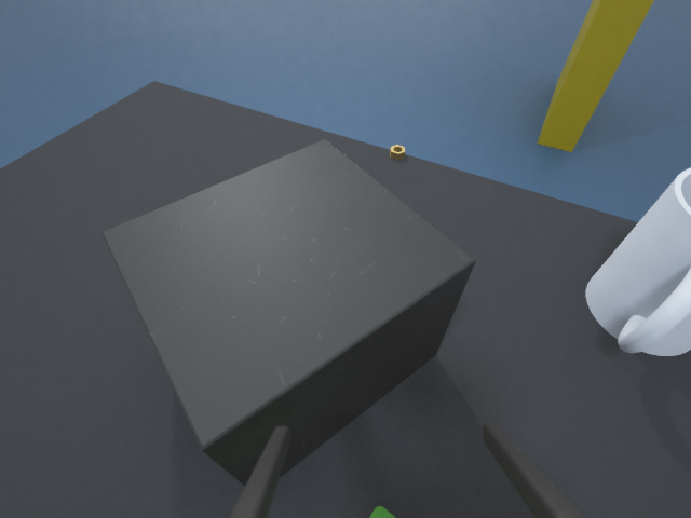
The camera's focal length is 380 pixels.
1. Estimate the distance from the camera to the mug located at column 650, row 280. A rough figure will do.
~20 cm
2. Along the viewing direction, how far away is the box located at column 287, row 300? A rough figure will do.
~15 cm
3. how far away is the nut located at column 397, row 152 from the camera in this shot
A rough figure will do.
~35 cm
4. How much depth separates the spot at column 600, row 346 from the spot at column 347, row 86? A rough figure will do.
~188 cm
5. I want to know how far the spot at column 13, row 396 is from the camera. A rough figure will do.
~21 cm
